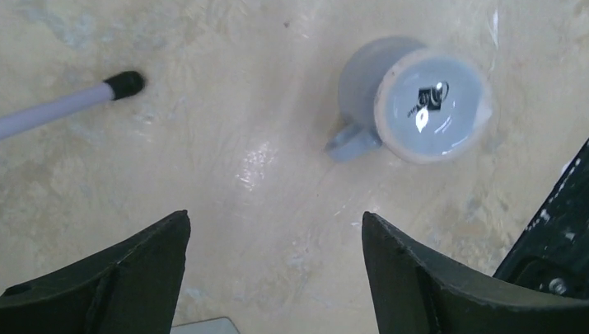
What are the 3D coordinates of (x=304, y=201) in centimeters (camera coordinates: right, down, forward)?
(0.9, 3.1, 31.6)

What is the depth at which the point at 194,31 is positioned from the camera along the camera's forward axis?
276mm

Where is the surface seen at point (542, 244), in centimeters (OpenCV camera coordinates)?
(22.5, 7.0, 31.9)

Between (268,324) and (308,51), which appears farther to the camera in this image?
(268,324)

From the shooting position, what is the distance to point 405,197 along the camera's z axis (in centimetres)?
31.2

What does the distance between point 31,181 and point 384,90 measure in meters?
0.32

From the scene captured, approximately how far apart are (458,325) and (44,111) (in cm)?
27.0

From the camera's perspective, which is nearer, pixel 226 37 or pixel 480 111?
pixel 480 111

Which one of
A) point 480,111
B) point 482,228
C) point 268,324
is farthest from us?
point 268,324

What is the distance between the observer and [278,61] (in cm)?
28.1

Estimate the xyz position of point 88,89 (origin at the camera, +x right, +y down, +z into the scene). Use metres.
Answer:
(-0.150, -0.057, 0.256)

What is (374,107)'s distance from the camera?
19.4 centimetres

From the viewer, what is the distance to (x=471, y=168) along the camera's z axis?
0.992ft

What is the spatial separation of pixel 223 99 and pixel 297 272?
174 millimetres

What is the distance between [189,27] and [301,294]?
0.26 metres

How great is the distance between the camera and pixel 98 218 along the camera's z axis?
1.072 feet

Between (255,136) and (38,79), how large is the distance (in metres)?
0.19

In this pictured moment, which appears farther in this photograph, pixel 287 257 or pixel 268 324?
pixel 268 324

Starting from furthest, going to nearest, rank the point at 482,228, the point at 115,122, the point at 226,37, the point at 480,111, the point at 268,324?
the point at 268,324, the point at 482,228, the point at 115,122, the point at 226,37, the point at 480,111

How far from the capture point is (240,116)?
295mm

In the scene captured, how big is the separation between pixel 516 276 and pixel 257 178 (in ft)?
0.84

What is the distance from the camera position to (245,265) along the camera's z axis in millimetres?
337

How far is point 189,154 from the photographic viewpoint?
1.002 feet
